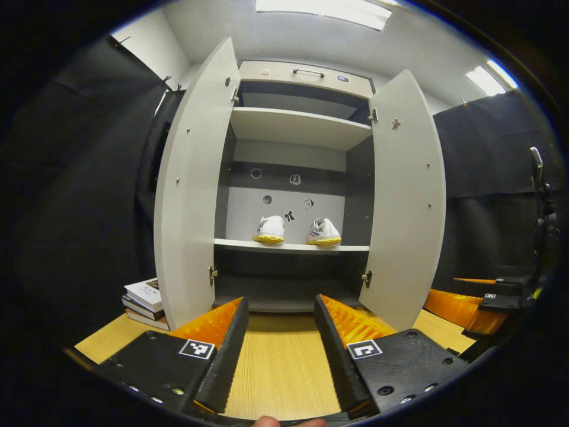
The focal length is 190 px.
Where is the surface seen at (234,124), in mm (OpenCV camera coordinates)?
(-174, -350, 573)

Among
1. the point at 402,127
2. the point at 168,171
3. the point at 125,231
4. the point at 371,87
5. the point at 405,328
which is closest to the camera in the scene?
the point at 168,171

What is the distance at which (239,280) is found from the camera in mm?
615

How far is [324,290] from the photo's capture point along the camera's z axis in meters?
0.565

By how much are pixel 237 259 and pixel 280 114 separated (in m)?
0.592

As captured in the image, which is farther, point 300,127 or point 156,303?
point 300,127

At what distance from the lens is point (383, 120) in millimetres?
448

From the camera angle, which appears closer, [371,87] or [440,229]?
[440,229]

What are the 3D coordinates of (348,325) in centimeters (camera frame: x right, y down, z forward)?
(3.9, 7.8, 9.3)

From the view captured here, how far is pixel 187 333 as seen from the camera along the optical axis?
0.259 ft

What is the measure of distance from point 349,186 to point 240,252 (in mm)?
516

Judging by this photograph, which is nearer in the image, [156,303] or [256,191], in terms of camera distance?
[156,303]

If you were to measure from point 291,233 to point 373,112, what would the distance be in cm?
61.1

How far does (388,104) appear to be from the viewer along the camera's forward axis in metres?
0.407

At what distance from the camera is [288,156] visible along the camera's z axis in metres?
0.742

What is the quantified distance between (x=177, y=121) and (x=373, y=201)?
0.536m

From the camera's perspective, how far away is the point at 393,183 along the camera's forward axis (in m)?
0.419

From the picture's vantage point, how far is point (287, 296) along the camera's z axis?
20.34 inches

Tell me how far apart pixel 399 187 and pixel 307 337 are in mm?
522

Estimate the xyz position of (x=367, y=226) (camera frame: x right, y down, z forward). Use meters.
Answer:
(0.255, 0.046, 0.545)

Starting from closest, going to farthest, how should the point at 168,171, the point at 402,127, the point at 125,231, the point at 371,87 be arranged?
the point at 168,171, the point at 402,127, the point at 371,87, the point at 125,231

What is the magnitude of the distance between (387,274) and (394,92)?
567 millimetres

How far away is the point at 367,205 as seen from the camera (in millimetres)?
558
